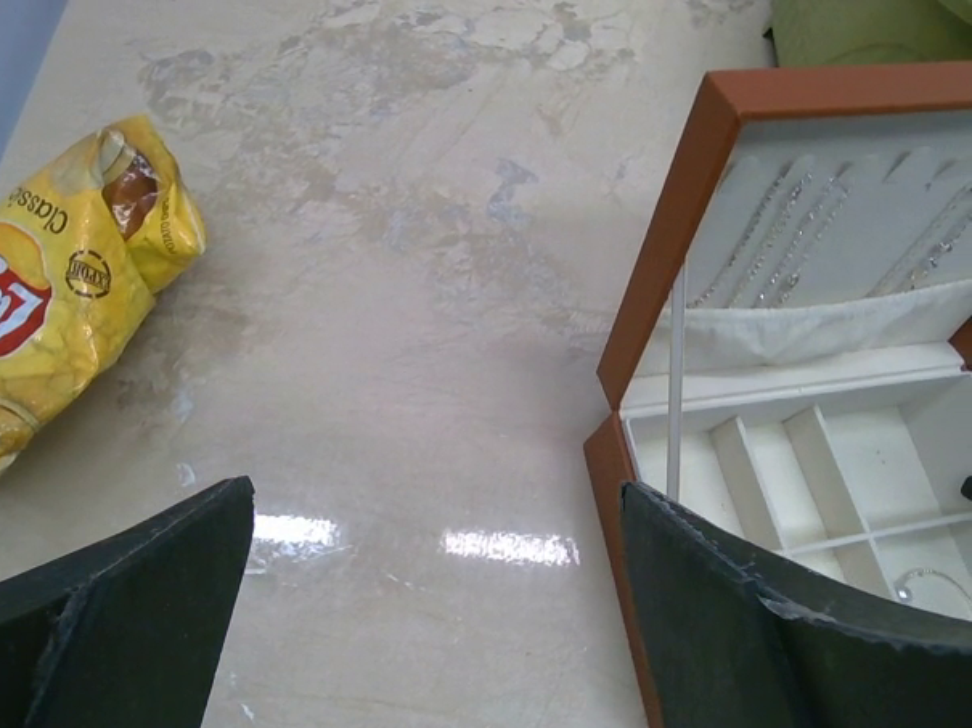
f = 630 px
Sideways, where's the lid compared to the fingertips? In centimetres, please. Answer in JSON. Positive means left.

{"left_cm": -15.8}

Sideways, where's the jewelry at <919, 571> compared to the fingertips? In centimetres, please. Answer in JSON. Positive means left.

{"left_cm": -28.7}

Sideways, where's the box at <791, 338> compared to the fingertips? In centimetres, please. Answer in JSON. Count left as positive.

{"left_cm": -18.6}

fingertips to the lid, forward component along the gripper's axis only? In centimetres, please. Answer in JSON.

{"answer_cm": 15.8}

From the fingertips, how far forward (along the gripper axis) is the jewelry at <919, 571>? In centimetres, please. Answer in JSON.

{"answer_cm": 8.8}

How far forward along the gripper's axis does the box sit relative to the gripper's fingertips? In centimetres, please. Answer in JSON.

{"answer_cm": 16.6}

